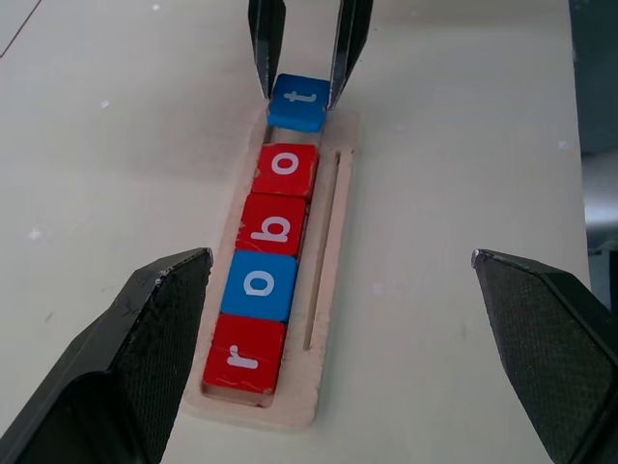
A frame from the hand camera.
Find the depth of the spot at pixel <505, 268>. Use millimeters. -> The depth is 88 millimeters.
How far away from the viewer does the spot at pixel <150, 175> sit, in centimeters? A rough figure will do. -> Close to 22 centimeters.
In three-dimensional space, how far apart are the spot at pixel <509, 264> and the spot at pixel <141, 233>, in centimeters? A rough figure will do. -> About 18 centimeters, straight-line.
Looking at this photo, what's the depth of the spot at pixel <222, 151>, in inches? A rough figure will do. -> The depth is 9 inches.
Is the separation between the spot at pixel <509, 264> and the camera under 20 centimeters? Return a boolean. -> True
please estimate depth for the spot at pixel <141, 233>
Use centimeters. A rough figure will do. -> 20 centimeters, roughly.
